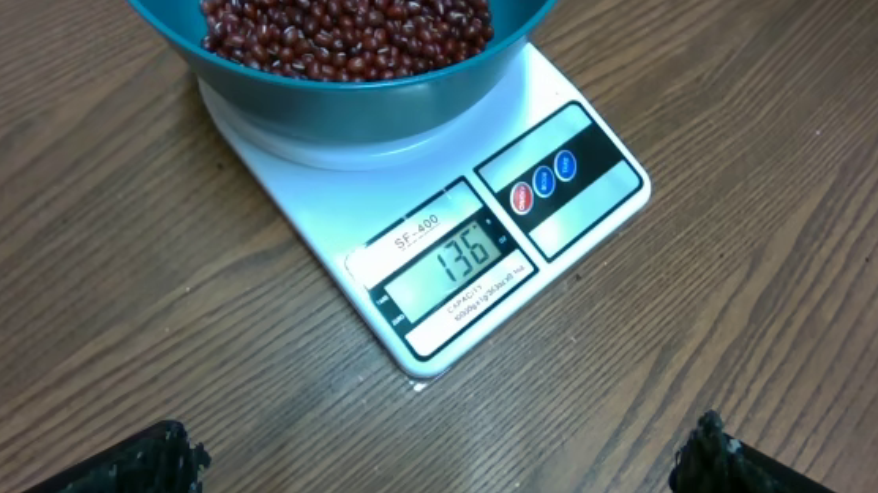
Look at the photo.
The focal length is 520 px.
Can I get the width of the display @ (452, 263)?
Answer: 2.1 centimeters
What's the camera depth reading for the scale @ (446, 218)?
Answer: 22.9 centimeters
Which one is more distant from the lens: the bowl @ (351, 112) or the display @ (452, 263)?
Answer: the display
How long would the display @ (452, 263) be if I held it up to a ruler?
Answer: 5.1 centimeters
